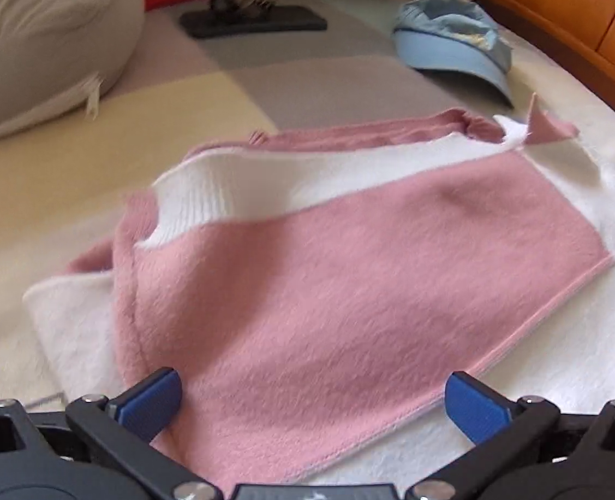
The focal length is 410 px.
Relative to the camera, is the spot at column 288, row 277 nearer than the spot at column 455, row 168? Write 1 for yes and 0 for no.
1
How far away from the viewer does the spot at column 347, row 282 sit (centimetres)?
Somewhere near 18 centimetres.
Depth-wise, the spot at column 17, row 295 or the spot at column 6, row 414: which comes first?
Going with the spot at column 6, row 414.
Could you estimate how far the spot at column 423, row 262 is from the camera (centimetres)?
Somewhere near 19 centimetres.
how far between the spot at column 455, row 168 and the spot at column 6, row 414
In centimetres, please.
My estimate is 27 centimetres.
